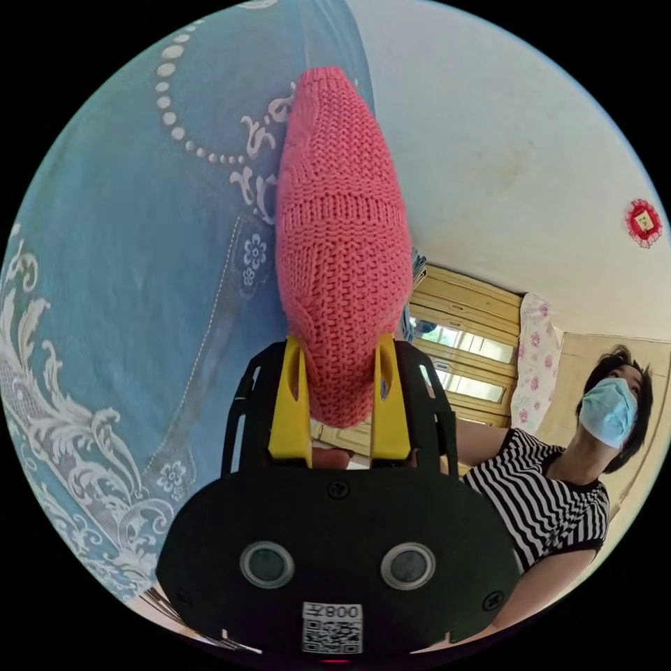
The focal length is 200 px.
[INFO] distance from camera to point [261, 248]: 133 millimetres.
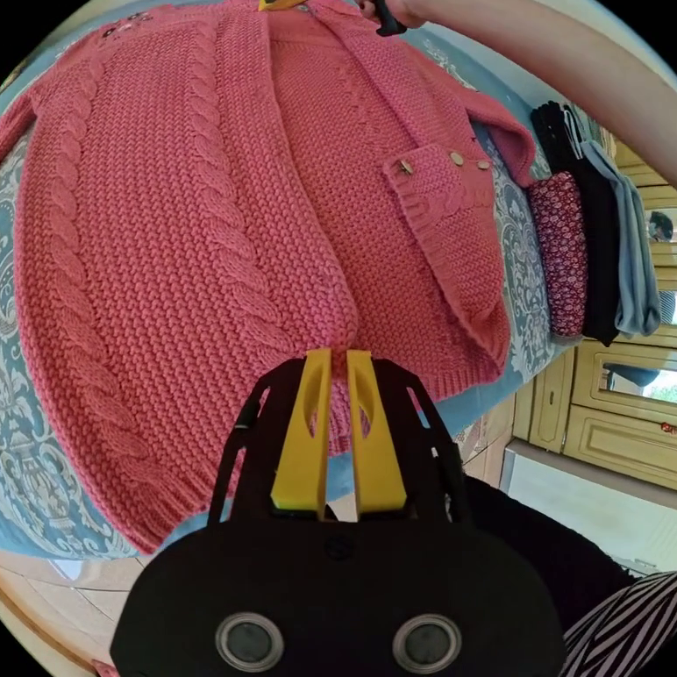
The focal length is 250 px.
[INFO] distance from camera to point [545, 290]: 447 millimetres.
